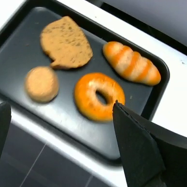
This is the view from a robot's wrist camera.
Please say whether the striped roll near 132,62 lies to the right of the robot's hand.
(A) No
(B) Yes
Answer: (B) Yes
Is the glazed bagel near 84,97 left or right of the gripper, and by how much?
(A) right 0.031 m
(B) left 0.031 m
Answer: (A) right 0.031 m
gripper to the small round bun near 41,83: go left or go right?
(A) right
(B) left
Answer: (B) left
my fingertips and the brown slice near 65,43: how far apart?
(A) 0.131 m
(B) 0.252 m
Answer: (B) 0.252 m
